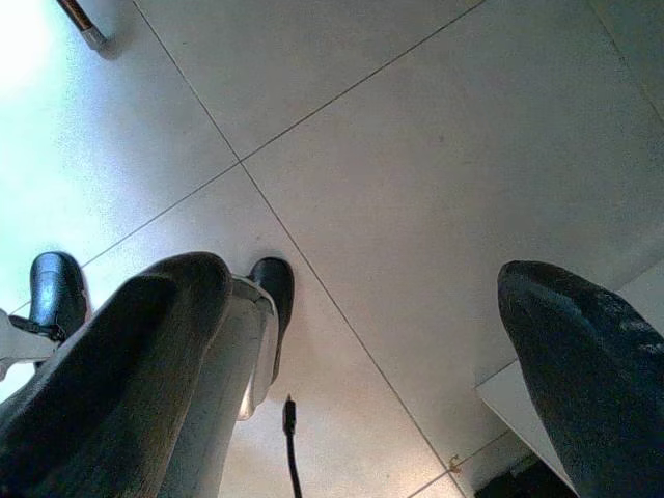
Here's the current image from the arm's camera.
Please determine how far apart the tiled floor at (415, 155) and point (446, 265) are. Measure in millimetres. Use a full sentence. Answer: The 3D distance between the tiled floor at (415, 155) and point (446, 265) comes to 170 mm.
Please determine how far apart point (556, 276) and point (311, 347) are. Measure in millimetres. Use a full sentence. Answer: The 3D distance between point (556, 276) and point (311, 347) comes to 575 mm.
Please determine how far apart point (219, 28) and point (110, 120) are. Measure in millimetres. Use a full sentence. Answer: The 3D distance between point (219, 28) and point (110, 120) comes to 204 mm.
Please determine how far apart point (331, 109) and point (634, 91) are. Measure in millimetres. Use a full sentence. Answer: The 3D distance between point (331, 109) and point (634, 91) comes to 460 mm.
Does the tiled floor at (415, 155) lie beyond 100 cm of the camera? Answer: no
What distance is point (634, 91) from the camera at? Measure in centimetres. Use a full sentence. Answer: In this image, the depth of point (634, 91) is roughly 63 cm.
